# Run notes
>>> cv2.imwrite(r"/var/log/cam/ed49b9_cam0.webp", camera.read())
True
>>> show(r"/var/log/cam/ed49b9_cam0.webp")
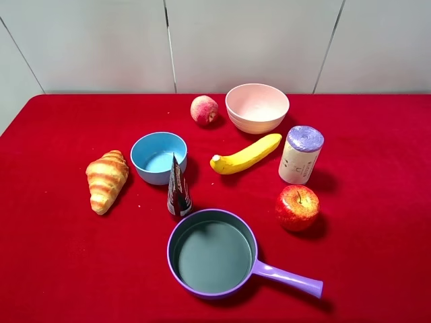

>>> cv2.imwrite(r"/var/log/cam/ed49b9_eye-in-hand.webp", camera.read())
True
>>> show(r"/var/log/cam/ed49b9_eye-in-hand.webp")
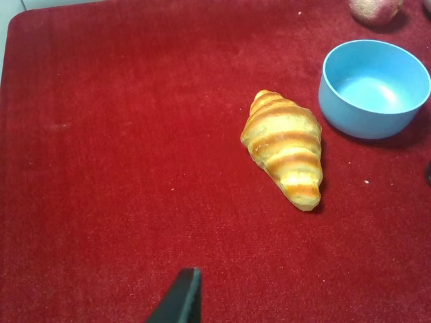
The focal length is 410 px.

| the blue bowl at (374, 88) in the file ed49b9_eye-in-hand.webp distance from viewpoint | 46.0 cm |
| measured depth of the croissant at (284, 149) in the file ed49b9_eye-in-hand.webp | 37.8 cm |
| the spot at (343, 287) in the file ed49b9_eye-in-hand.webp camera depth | 34.3 cm |
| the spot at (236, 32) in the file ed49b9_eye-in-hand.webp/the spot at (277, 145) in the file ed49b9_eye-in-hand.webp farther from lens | The spot at (236, 32) in the file ed49b9_eye-in-hand.webp |
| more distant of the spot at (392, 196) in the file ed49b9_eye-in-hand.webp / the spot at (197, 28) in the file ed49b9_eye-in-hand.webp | The spot at (197, 28) in the file ed49b9_eye-in-hand.webp |
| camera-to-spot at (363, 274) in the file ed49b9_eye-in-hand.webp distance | 34.9 cm |
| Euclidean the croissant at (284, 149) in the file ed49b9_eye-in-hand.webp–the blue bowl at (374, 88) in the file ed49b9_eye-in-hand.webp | 15.6 cm |
